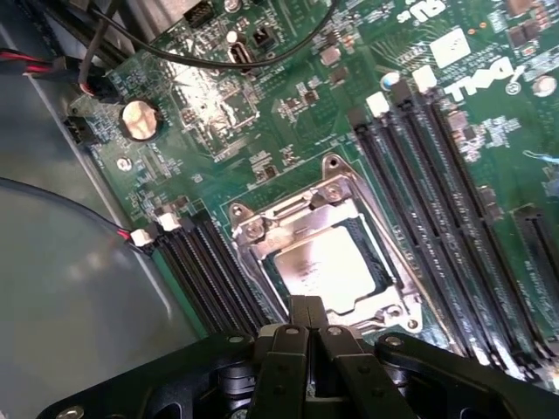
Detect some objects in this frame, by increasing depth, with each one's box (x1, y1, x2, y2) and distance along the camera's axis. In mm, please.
- black RAM slot: [349, 109, 475, 358]; 149 mm
- black cable: [78, 0, 121, 88]; 151 mm
- black cable: [0, 177, 130, 238]; 153 mm
- black RAM slot: [421, 92, 555, 360]; 154 mm
- black RAM slot: [514, 205, 559, 306]; 154 mm
- green motherboard: [70, 0, 559, 381]; 154 mm
- black RAM slot: [398, 101, 537, 367]; 156 mm
- black RAM slot: [383, 115, 506, 369]; 164 mm
- silver CPU socket: [230, 155, 423, 333]; 172 mm
- black cable: [27, 0, 128, 68]; 188 mm
- black cable: [87, 2, 149, 43]; 191 mm
- black RAM slot: [156, 211, 269, 334]; 197 mm

